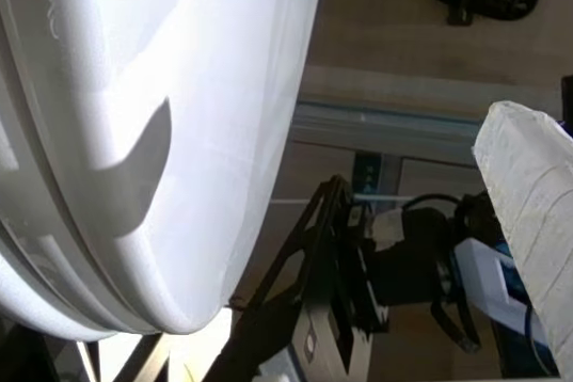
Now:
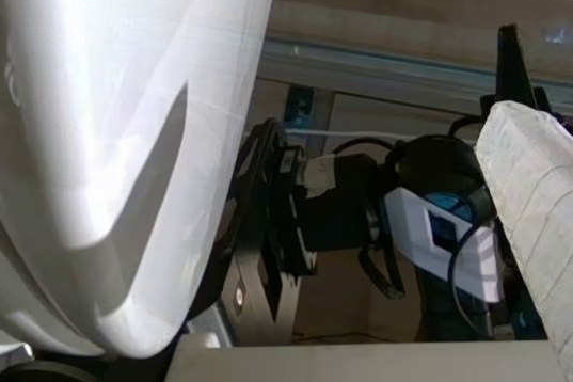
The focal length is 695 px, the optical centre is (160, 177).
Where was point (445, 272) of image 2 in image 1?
[522, 326]
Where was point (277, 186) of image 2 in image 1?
[346, 239]
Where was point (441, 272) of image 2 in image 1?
[517, 326]
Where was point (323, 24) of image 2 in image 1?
[388, 90]
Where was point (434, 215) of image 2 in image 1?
[507, 266]
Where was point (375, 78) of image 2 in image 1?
[443, 142]
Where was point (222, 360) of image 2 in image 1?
out of view
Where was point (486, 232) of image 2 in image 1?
hidden
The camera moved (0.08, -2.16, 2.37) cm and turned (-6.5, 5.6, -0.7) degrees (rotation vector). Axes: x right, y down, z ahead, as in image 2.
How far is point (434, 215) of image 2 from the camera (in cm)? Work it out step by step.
Match in image 1: (507, 266)
Lens distortion: small
Without the rotation = (507, 266) rotated by (6.5, -5.6, 0.7) degrees = (423, 188)
Shift in y = 188 - 215 = -27 px
Pixels from centre = 188 - 177 = 11 px
Depth = (focal length × move down - pixels from centre × move ahead) / shift = (695 × (-2.16) - 11 × 2.37) / (-27) = (-1501.2 - 26.07) / (-27) = -1527.27 / (-27) = 56.6 cm
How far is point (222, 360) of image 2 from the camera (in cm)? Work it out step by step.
Match in image 1: out of view, so can't triangulate
Estimated depth ≈ 39.9 cm
